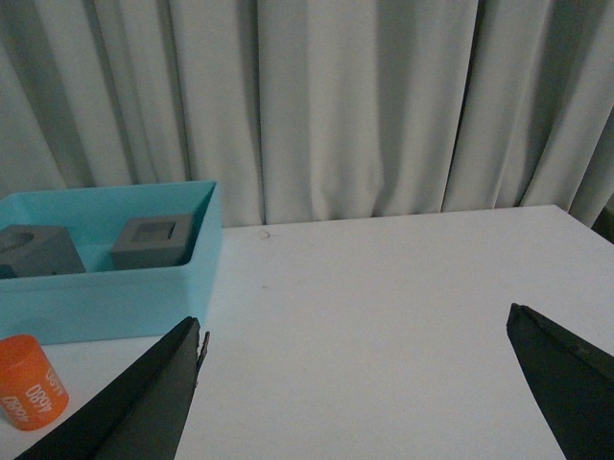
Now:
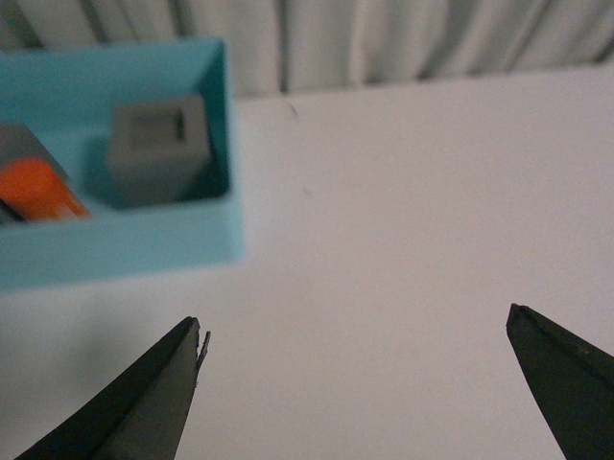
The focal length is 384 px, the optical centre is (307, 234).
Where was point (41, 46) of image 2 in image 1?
[94, 186]
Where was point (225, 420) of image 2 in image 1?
hidden
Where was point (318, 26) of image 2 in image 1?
[285, 176]
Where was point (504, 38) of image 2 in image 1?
[429, 187]
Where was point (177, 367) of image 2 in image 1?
on the gripper
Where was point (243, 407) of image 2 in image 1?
hidden
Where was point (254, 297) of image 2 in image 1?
hidden
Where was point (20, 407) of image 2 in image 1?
out of view
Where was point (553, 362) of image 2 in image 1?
on the gripper
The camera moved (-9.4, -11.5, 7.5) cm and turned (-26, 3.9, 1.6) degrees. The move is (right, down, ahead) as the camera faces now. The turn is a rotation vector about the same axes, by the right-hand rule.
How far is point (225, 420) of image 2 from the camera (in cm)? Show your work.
Same point in image 1: hidden, so can't triangulate
Estimated depth: about 30.9 cm
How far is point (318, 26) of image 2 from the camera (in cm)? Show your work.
Same point in image 1: (285, 176)
Lens distortion: small
Without the rotation = (285, 176) rotated by (26, -3.9, -1.6) degrees = (246, -31)
Disparity in x = 246 - 318 = -72 px
Pixels from centre = 246 - 307 = -61 px
Depth = (focal length * move right - pixels from centre * move ahead) / disparity = (384 * (-9.4) - (-61) * 7.5) / (-72) = (-3609.6 - (-457.5)) / (-72) = -3152.1 / (-72) = 43.8 cm
